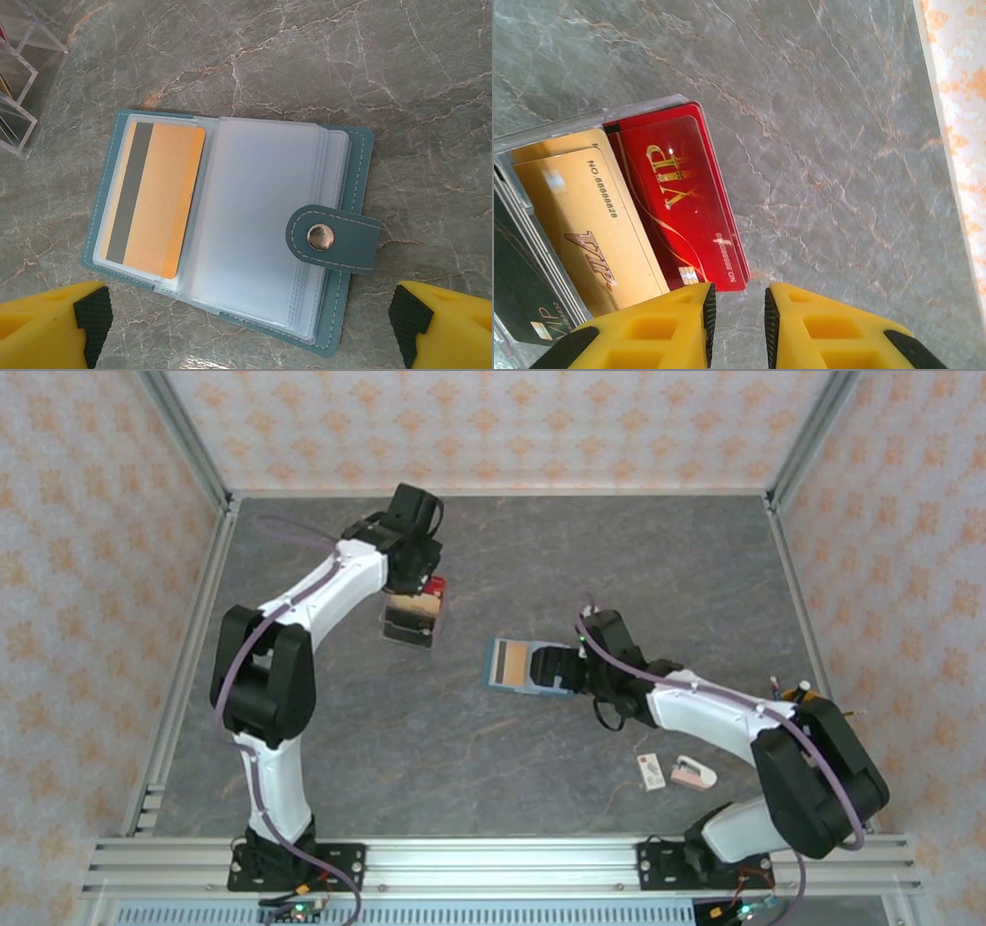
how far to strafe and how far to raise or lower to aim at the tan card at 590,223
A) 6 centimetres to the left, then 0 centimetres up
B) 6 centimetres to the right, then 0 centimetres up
A

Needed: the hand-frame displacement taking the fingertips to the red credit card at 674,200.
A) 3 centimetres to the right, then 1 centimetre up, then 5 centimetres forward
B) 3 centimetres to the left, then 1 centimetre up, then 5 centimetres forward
B

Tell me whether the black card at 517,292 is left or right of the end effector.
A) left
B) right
A

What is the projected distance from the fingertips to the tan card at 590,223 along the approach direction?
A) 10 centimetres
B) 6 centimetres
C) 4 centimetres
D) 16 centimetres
C

